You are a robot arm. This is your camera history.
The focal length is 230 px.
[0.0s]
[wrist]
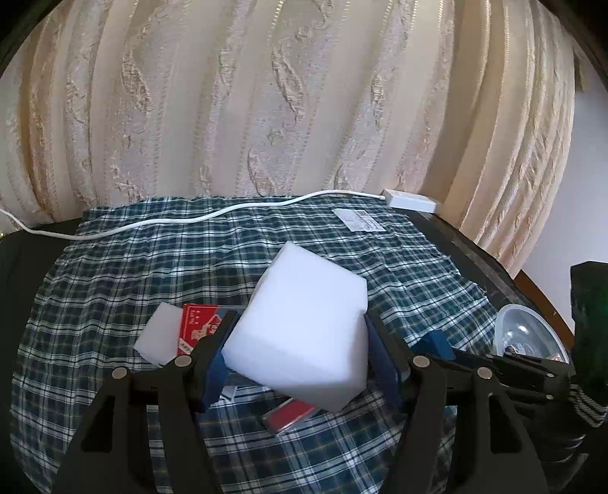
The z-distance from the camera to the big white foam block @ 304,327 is 0.093 metres.
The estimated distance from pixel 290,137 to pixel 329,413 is 0.392 metres.
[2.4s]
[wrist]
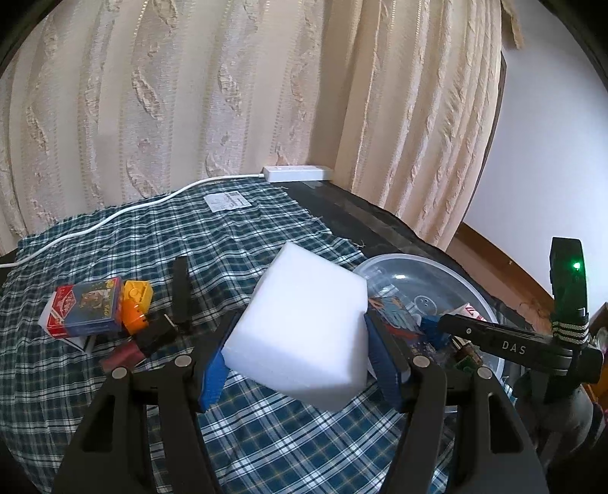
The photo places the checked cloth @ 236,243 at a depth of 0.323 metres.
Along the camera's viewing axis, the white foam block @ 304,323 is 0.094 metres out.
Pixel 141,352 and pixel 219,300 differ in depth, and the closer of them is pixel 141,352.
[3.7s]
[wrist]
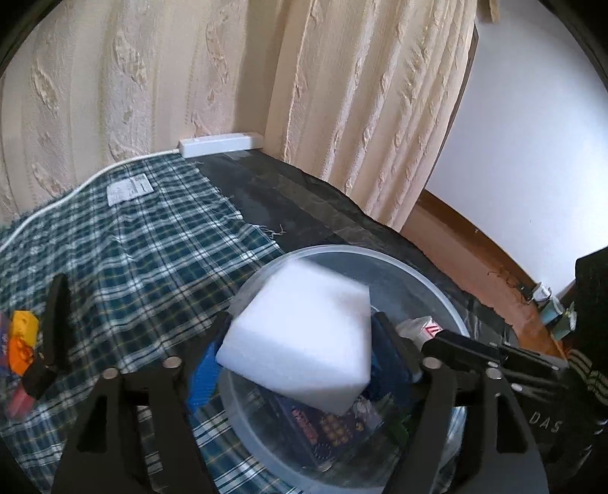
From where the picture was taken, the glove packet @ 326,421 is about 0.113 metres away.
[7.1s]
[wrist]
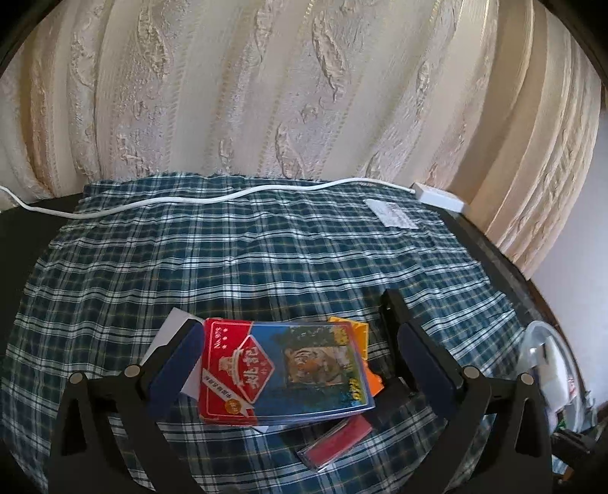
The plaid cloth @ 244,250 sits 0.234 metres from the camera.
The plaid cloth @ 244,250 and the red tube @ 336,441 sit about 0.192 metres from each other.
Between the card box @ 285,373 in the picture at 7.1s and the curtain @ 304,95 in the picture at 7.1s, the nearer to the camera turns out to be the card box.
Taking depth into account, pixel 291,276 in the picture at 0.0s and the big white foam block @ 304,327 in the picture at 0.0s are 0.032 metres apart.
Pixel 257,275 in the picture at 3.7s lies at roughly 0.188 metres from the camera.
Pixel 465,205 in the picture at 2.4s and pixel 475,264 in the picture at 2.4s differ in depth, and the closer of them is pixel 465,205 in the picture at 2.4s.
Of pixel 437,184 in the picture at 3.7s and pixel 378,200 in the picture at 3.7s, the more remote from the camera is pixel 437,184 in the picture at 3.7s.
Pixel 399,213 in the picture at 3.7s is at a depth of 1.318 metres.
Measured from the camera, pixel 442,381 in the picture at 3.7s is 0.060 metres away.
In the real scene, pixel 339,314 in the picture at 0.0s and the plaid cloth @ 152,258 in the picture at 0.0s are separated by 0.252 metres, point to point.
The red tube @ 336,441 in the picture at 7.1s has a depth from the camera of 0.108 metres.
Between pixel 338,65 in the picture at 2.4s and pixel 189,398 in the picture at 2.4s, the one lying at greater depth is pixel 338,65 in the picture at 2.4s.
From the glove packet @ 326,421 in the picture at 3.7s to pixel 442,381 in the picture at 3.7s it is 0.084 metres.
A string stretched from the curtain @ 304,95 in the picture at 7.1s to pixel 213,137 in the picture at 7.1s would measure 0.144 metres.
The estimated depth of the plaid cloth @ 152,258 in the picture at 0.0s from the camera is 0.253 metres.
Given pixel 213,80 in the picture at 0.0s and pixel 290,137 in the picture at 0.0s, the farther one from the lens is pixel 290,137 in the picture at 0.0s.
